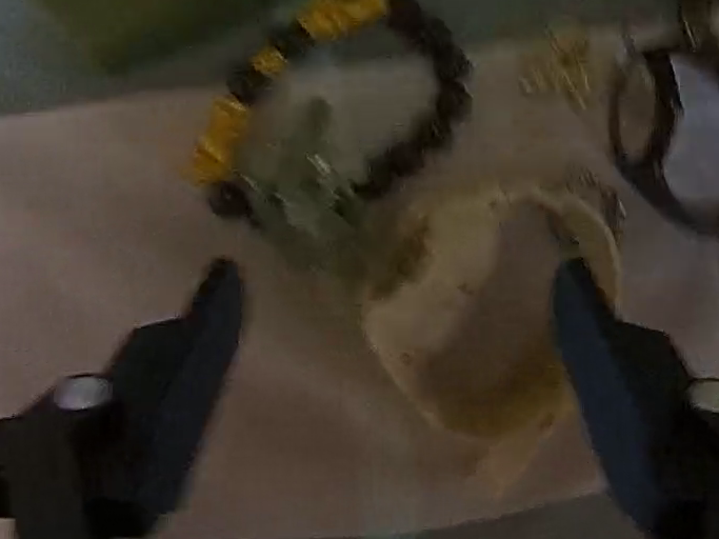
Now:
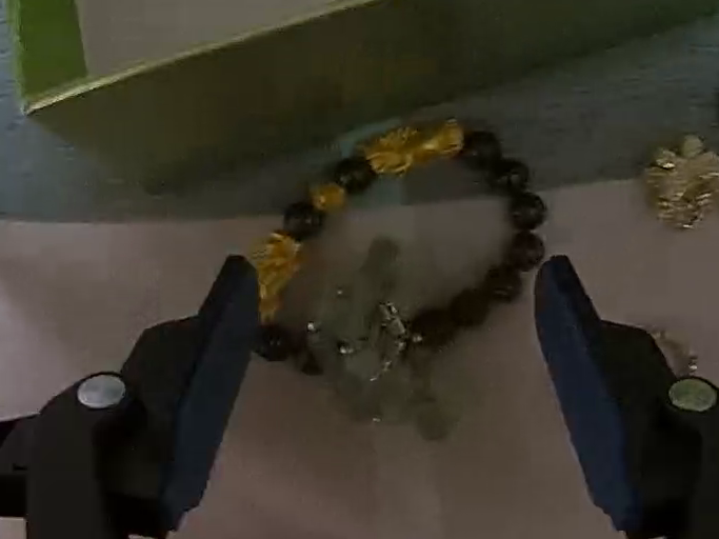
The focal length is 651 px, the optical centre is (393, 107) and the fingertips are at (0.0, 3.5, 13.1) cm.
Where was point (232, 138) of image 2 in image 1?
[180, 14]
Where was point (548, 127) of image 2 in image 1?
out of view
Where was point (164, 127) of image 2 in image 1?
out of view
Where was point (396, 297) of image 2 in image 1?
[330, 150]
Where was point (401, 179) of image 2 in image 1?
[333, 43]
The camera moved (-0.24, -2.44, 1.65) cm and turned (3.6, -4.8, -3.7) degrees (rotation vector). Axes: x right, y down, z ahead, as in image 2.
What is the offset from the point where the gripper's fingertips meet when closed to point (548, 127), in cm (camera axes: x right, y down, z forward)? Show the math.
Match in image 1: out of view, so can't triangulate
Estimated depth ≈ 16.9 cm
Right of the camera = (x - centre x) × depth / focal length = (548 - 393) × 16.9 / 651 = 4.0 cm
Down from the camera = (y - centre y) × depth / focal length = (127 - 107) × 16.9 / 651 = 0.5 cm
Offset = (right, down, depth) - fingertips = (4.0, 0.5, 16.9) - (0.0, 3.5, 13.1) = (4.0, -3.0, 3.8) cm
Between the fingers? no
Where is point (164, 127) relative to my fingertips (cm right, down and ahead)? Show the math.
Match in image 1: out of view, so can't triangulate
Estimated depth ≈ 11.7 cm
Right of the camera ≈ -4.3 cm
Down from the camera ≈ 0.4 cm
Offset = (right, down, depth) - fingertips = (-4.3, 0.4, 11.7) - (0.0, 3.5, 13.1) = (-4.3, -3.1, -1.4) cm
Between the fingers? no
